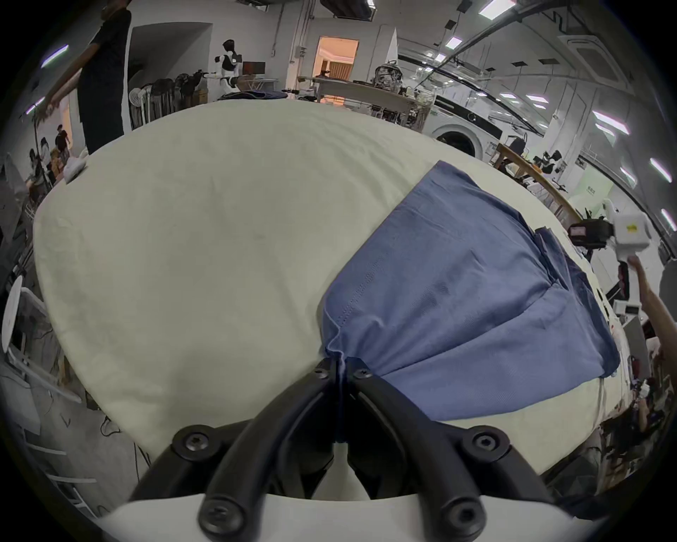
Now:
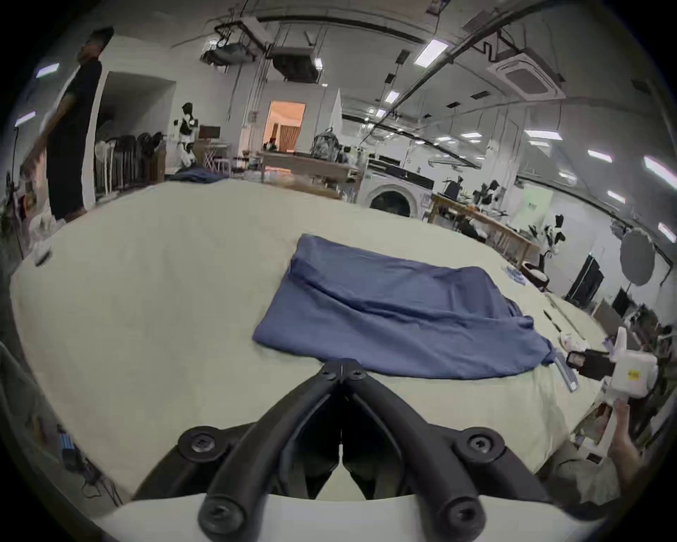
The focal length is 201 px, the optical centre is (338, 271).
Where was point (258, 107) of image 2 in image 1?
[306, 42]
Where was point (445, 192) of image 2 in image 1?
[510, 146]
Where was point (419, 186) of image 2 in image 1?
[487, 132]
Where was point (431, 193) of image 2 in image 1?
[498, 142]
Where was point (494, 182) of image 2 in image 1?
[557, 152]
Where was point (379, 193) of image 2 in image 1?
[444, 132]
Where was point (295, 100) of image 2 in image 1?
[347, 37]
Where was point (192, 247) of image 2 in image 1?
[264, 134]
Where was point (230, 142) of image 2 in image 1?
[277, 77]
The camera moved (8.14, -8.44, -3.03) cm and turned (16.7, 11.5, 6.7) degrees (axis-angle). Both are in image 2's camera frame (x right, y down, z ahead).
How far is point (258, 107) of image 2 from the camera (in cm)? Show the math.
In image 1: (306, 42)
Lens distortion: too large to triangulate
Depth by eye ≈ 452.6 cm
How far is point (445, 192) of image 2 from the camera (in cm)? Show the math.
In image 1: (510, 146)
Lens distortion: too large to triangulate
Depth by eye ≈ 198.8 cm
